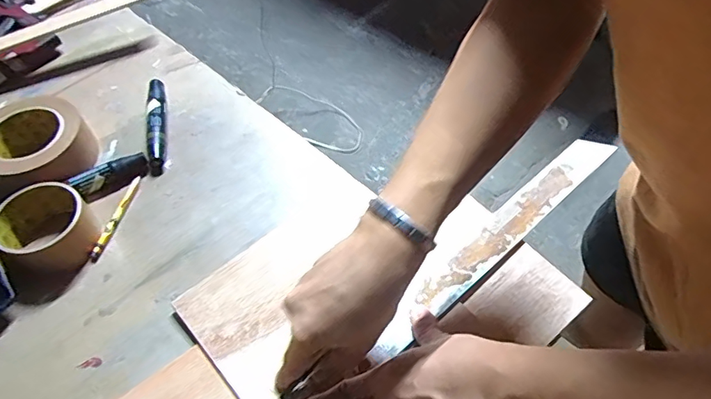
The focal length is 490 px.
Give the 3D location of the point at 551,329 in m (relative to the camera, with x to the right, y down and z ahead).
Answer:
(0.178, 0.118, 0.442)

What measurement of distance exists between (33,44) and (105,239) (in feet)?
1.095

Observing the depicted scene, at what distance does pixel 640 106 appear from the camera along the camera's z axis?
0.294m

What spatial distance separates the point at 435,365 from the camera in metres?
0.342

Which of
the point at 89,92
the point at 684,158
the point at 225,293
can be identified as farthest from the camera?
the point at 89,92

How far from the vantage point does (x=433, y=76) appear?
1745 millimetres

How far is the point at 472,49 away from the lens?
342 millimetres

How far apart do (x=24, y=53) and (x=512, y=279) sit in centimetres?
68.0

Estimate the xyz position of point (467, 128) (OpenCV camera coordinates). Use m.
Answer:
(0.077, -0.049, 0.333)

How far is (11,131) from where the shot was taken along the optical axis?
561mm

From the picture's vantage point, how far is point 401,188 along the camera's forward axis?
0.339 m

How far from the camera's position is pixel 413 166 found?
33.9cm

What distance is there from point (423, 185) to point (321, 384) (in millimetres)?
196

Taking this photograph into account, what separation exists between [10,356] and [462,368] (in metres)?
0.403

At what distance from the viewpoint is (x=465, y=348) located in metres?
0.345

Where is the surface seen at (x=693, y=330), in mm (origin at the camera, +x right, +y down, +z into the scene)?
(262, 102, 376)

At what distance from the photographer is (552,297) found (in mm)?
459

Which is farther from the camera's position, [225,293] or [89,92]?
[89,92]

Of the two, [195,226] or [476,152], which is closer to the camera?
[476,152]

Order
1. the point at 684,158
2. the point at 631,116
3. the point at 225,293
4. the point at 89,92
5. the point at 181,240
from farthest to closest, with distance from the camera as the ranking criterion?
the point at 89,92
the point at 181,240
the point at 225,293
the point at 631,116
the point at 684,158

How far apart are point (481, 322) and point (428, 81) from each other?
1.386 meters

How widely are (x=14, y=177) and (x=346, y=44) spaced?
1.489 metres

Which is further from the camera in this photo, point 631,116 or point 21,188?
point 21,188
